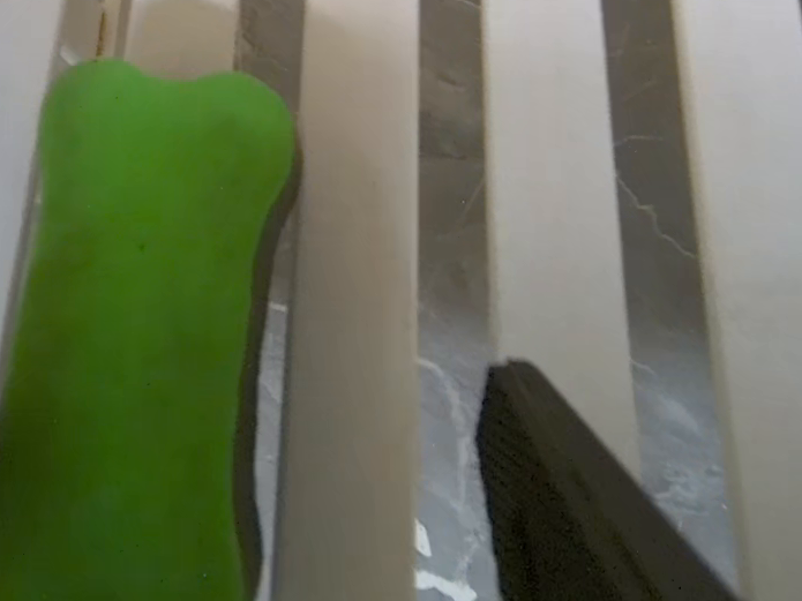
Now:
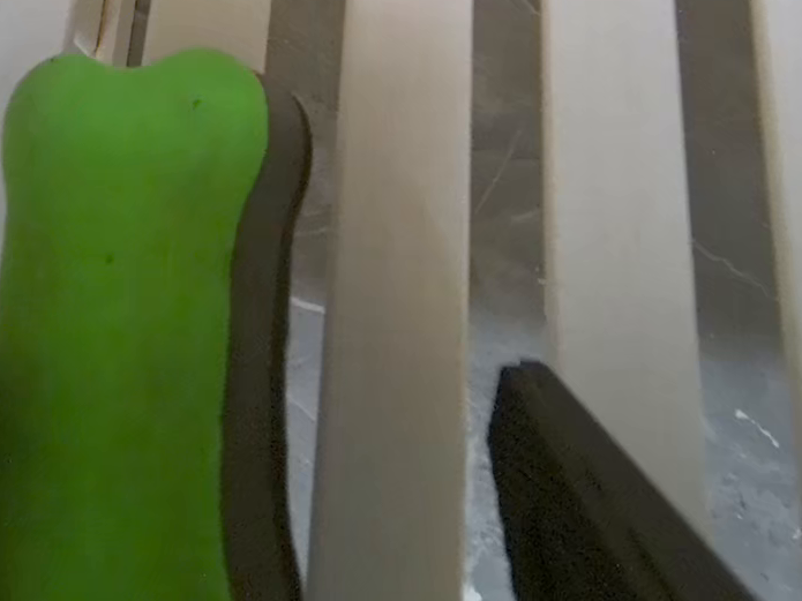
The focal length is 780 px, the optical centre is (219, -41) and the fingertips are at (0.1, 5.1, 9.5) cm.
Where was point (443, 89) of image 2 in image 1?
[393, 83]
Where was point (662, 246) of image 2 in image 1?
[592, 222]
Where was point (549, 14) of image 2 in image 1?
[488, 10]
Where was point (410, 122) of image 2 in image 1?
[362, 115]
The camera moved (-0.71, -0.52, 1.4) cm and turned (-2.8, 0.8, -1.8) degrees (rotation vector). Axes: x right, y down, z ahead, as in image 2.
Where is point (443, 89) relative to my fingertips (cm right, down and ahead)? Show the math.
Match in image 1: (393, 83)
Lens distortion: small
Without the rotation = (393, 83) rotated by (2.8, -0.8, 1.8) degrees = (377, 49)
Shift in x = 377 − 443 = -66 px
Pixels from centre = 377 − 219 = 158 px
Depth = (focal length × move right − pixels from centre × move ahead) / shift = (780 × (-0.71) − 158 × 1.4) / (-66) = (-553.8 − 221.2) / (-66) = -775 / (-66) = 11.7 cm
Right of the camera ≈ 3.4 cm
Down from the camera ≈ 1.8 cm
From the fingertips = (right, down, depth) − fingertips = (3.4, 1.8, 11.7) − (0.1, 5.1, 9.5) = (3.3, -3.3, 2.2) cm
Between the fingers? no
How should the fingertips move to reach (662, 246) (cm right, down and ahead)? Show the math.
Match in image 1: (592, 222)
Lens distortion: small
Without the rotation = (592, 222) rotated by (2.8, -0.8, 1.8) degrees = (565, 190)
Shift in x = 565 − 662 = -97 px
Pixels from centre = 565 − 219 = 346 px
Depth = (focal length × move right − pixels from centre × move ahead) / shift = (780 × (-0.71) − 346 × 1.4) / (-97) = (-553.8 − 484.4) / (-97) = -1038.2 / (-97) = 10.7 cm
Right of the camera ≈ 6.1 cm
Down from the camera ≈ 3.7 cm
From the fingertips = (right, down, depth) − fingertips = (6.1, 3.7, 10.7) − (0.1, 5.1, 9.5) = (6.0, -1.4, 1.2) cm
Between the fingers? no
